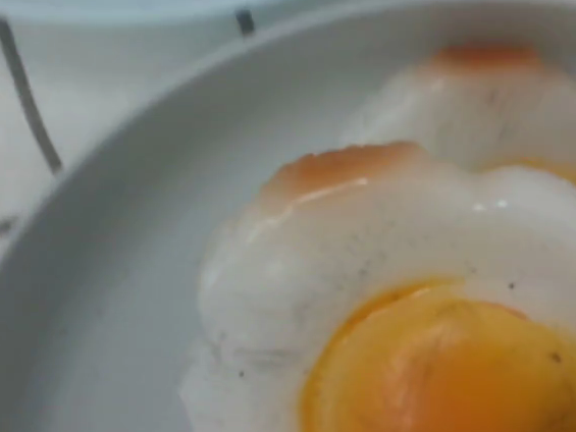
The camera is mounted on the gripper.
measured depth of point (x=68, y=167)	15.5 cm
point (x=414, y=7) / point (x=316, y=39) distance	1.6 cm
point (x=414, y=7) distance from lens	14.8 cm
point (x=180, y=349) distance from lens	17.1 cm
depth to point (x=2, y=321)	16.0 cm
point (x=316, y=39) camera depth	15.2 cm
